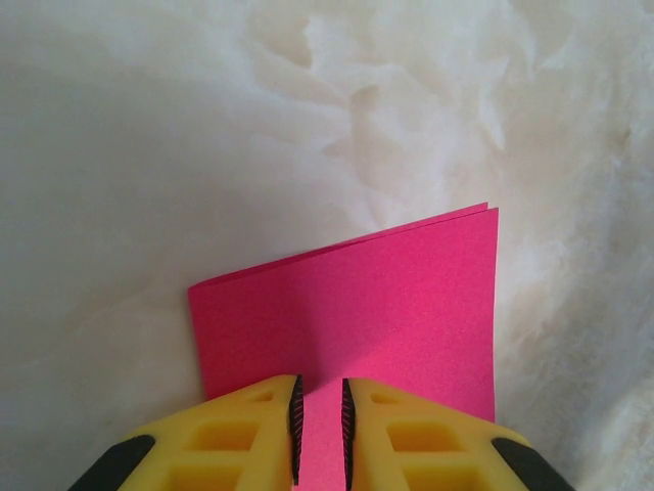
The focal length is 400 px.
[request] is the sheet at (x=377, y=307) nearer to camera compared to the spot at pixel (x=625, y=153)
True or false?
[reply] true
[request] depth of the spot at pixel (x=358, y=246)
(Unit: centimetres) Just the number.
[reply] 9.7
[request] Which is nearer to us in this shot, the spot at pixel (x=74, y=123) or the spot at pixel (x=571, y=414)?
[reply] spot at pixel (x=74, y=123)
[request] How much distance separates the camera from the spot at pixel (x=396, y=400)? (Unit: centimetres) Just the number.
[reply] 7.8
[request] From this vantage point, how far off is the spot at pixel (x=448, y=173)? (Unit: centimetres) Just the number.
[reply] 11.0
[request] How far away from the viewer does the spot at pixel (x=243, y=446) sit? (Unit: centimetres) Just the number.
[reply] 7.3
